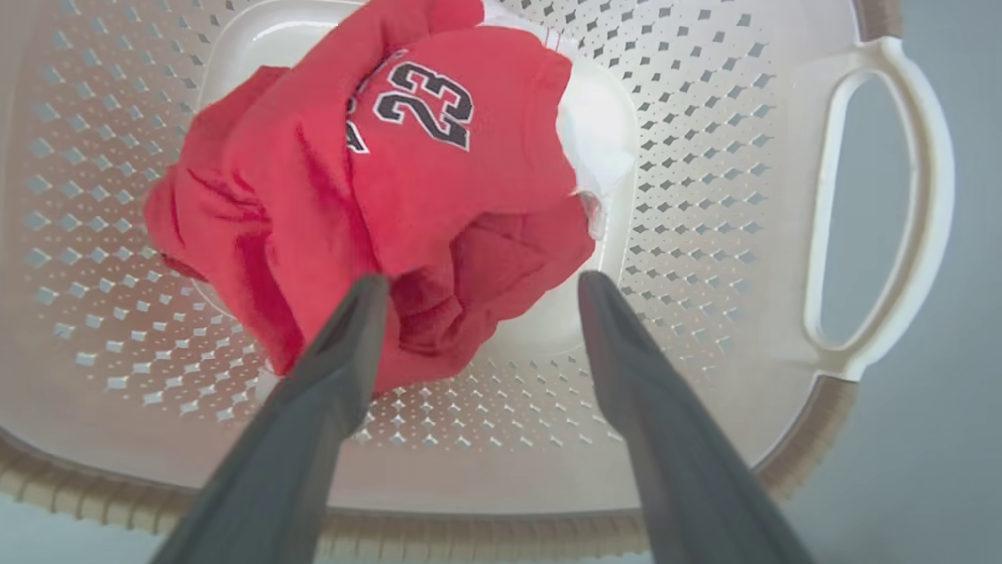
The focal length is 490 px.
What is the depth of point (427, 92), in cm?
18.1
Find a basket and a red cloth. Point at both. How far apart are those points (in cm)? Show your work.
Basket: at (71, 367), depth ≈ 15.0 cm
Red cloth: at (300, 203), depth ≈ 16.2 cm
Gap in the image plane ≈ 8.7 cm
Depth gap = 16.2 − 15.0 = 1.2 cm
Total distance = √(gap in the image plane² + depth gap²) = √(8.7² + 1.2²) = 8.8 cm
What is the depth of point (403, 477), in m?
0.155
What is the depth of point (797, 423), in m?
0.169
